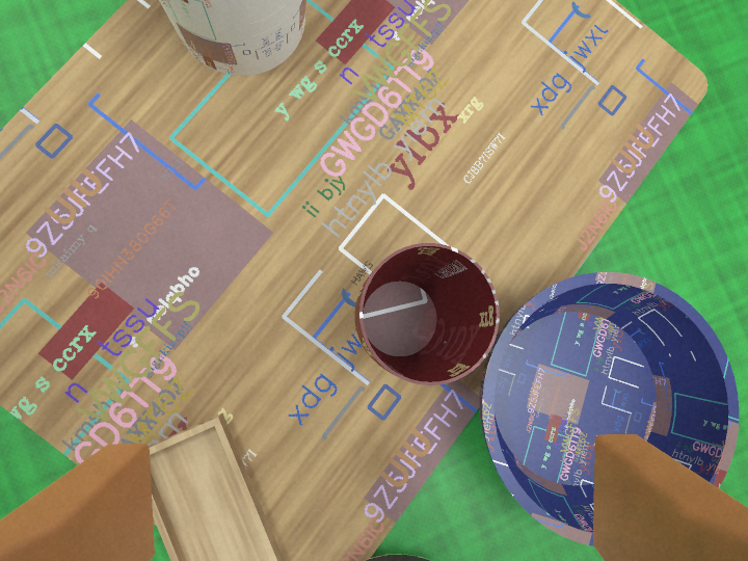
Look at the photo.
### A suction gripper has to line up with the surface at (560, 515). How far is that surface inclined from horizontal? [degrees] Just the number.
77

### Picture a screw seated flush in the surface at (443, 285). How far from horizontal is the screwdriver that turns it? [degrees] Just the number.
7

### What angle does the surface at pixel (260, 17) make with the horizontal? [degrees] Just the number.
89

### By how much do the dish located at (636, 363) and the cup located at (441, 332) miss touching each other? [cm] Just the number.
1.3

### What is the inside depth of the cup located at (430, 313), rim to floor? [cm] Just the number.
6.6

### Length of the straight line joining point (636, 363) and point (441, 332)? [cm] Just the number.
9.8

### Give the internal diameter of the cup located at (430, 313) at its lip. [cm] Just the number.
4.6

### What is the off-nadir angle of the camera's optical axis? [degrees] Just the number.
8

